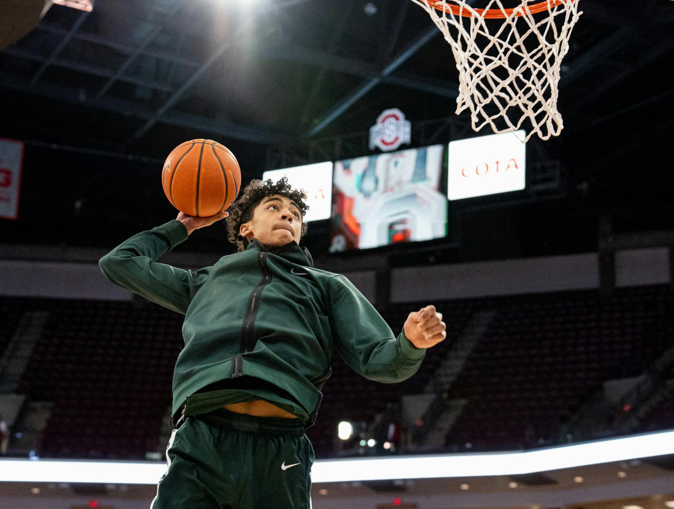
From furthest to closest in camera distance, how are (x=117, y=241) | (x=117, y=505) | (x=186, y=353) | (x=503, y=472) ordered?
(x=117, y=241)
(x=117, y=505)
(x=503, y=472)
(x=186, y=353)

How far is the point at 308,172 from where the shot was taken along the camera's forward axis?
16613 millimetres

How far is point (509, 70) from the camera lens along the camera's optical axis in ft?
15.9

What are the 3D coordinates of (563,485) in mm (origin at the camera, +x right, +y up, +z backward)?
(3470, -3538, -15516)

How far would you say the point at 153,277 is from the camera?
257cm

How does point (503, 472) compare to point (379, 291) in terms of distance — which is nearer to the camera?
point (503, 472)

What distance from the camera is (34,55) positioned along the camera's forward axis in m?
15.1

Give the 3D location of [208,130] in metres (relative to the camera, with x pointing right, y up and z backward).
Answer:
(-2.21, 2.14, -17.50)

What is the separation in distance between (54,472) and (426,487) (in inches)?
223

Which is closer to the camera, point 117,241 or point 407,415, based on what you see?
point 407,415

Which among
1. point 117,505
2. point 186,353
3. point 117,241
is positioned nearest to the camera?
point 186,353

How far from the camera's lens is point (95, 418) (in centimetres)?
1656

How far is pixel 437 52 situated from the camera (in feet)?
51.6

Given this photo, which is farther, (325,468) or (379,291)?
(379,291)

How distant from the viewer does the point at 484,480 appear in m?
15.1

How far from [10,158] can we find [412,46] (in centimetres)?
661

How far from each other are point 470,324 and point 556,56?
14084mm

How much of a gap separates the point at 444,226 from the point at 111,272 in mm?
12745

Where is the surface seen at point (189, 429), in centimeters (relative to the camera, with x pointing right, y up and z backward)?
(-33, -39, -229)

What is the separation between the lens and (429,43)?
15.4 meters

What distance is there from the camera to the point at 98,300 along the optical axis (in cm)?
1984

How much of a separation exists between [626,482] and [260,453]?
45.7 feet

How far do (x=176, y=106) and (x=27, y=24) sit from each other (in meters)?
15.6
